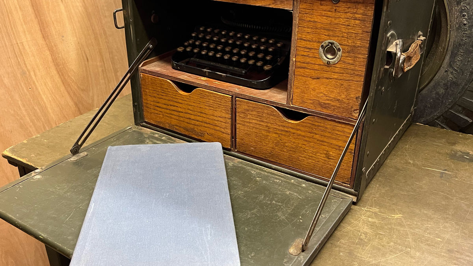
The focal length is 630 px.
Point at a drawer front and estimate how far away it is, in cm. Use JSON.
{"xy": [293, 139], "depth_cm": 133.0}
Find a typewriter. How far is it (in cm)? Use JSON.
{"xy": [237, 52], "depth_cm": 142.3}
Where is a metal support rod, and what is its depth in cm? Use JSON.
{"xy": [332, 181], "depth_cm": 117.9}
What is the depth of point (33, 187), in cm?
129.8
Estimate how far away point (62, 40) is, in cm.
171.9
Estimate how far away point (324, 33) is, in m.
1.209
